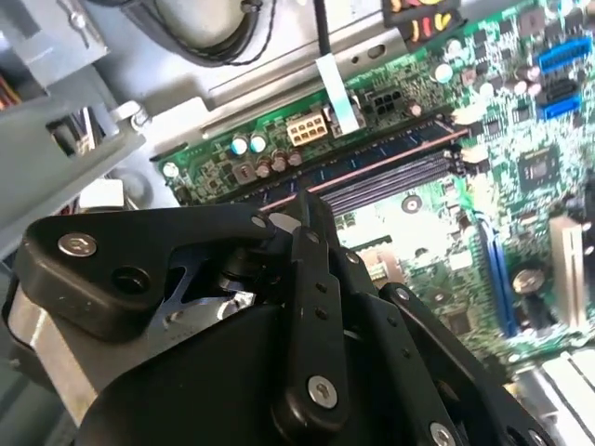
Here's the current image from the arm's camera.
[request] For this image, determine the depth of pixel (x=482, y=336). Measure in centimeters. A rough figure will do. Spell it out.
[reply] twenty-six centimetres
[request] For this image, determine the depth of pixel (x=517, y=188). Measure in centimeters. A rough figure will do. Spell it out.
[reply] twenty-one centimetres
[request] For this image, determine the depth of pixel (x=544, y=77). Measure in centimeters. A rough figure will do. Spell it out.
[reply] seventeen centimetres
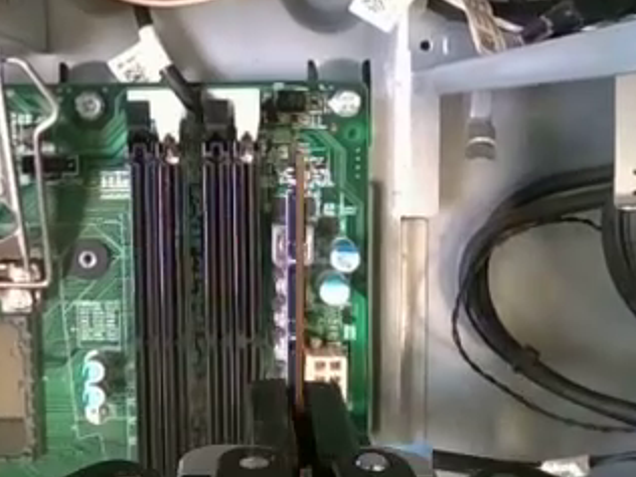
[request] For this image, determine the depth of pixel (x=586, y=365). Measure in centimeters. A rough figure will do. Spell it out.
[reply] twenty-six centimetres
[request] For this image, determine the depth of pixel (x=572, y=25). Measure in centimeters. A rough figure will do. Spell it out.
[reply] fourteen centimetres
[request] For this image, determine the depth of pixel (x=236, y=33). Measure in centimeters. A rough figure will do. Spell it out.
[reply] twenty-three centimetres
